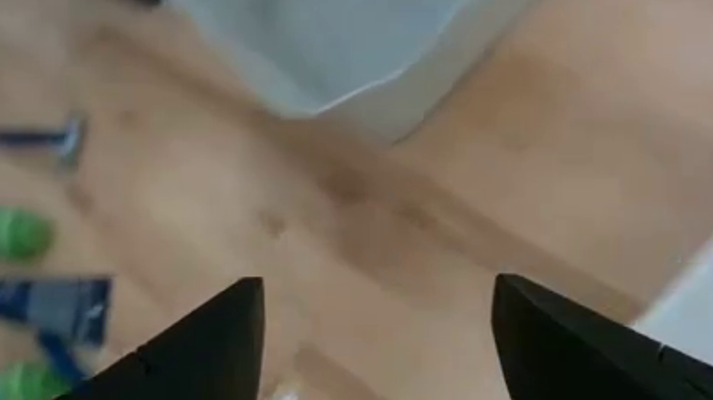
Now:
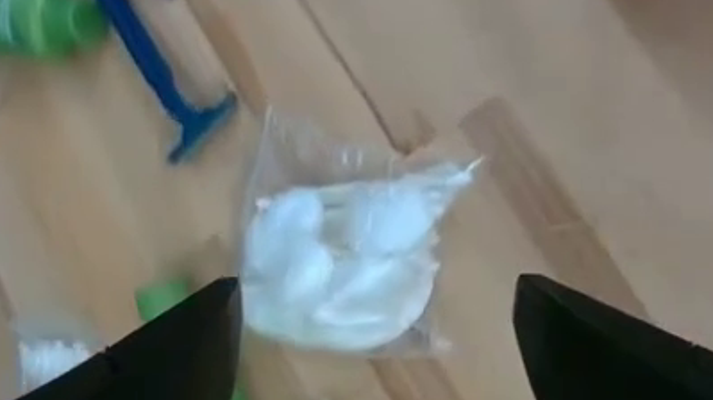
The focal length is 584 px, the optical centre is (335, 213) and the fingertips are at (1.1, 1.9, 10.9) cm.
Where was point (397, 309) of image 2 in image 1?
out of view
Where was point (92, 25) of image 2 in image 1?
[54, 383]
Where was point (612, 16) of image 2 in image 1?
[348, 269]
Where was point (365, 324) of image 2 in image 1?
out of view
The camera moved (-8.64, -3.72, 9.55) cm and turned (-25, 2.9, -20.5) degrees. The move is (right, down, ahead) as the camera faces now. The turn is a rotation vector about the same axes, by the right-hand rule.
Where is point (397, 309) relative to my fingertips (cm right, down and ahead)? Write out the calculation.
Same point in image 1: out of view, so can't triangulate
Depth ≈ 20.6 cm
Right of the camera = (x - centre x) * depth / focal length = (397 - 335) * 20.6 / 584 = 2.2 cm
Down from the camera = (y - centre y) * depth / focal length = (309 - 213) * 20.6 / 584 = 3.4 cm
Offset = (right, down, depth) - fingertips = (2.2, 3.4, 20.6) - (1.1, 1.9, 10.9) = (1.1, 1.5, 9.7) cm
If I closed now, would that point be between the fingertips? no
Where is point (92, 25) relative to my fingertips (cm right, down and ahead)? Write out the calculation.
Same point in image 1: (54, 383)
Lens distortion: small
Corrected for the turn = (54, 383) rotated by (25, -2.9, 20.5) degrees = (17, 11)
Parallax in x = 17 - 92 = -75 px
Pixels from centre = 17 - 335 = -318 px
Depth = (focal length * move right - pixels from centre * move ahead) / parallax = (584 * (-8.64) - (-318) * 9.55) / (-75) = (-5045.76 - (-3036.9)) / (-75) = -2008.86 / (-75) = 26.8 cm
Right of the camera ≈ -11.3 cm
Down from the camera ≈ -8.7 cm
Offset = (right, down, depth) - fingertips = (-11.3, -8.7, 26.8) - (1.1, 1.9, 10.9) = (-12.4, -10.6, 15.9) cm
If I closed now, would that point be between the fingertips? no
